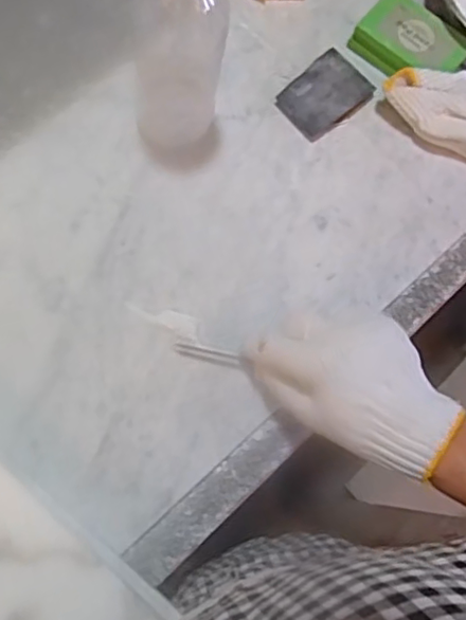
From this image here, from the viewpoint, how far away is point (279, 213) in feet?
1.68

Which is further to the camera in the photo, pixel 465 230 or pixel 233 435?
pixel 465 230

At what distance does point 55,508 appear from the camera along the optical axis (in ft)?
1.48

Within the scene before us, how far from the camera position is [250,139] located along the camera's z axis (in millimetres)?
520

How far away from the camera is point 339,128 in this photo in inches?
21.20

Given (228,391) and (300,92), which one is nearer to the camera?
(228,391)

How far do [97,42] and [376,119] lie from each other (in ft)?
0.86

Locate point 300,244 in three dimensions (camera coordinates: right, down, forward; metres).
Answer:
(0.055, -0.055, 0.507)

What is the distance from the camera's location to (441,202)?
0.54 m

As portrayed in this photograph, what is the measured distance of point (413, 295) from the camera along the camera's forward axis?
524mm

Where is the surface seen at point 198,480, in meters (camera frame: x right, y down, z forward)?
(-0.027, 0.127, 0.471)

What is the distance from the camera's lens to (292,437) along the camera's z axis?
0.49 metres

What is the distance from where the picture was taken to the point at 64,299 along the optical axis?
0.48m

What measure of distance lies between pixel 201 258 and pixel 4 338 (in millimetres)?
170

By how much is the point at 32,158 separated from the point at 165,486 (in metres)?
0.29

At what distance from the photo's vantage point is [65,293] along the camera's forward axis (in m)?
0.49

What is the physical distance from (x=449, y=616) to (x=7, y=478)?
307 millimetres

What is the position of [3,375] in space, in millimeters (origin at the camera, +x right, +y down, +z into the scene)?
(-178, 50, 470)

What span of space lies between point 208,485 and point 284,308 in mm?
148

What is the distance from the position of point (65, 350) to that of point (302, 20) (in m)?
0.37
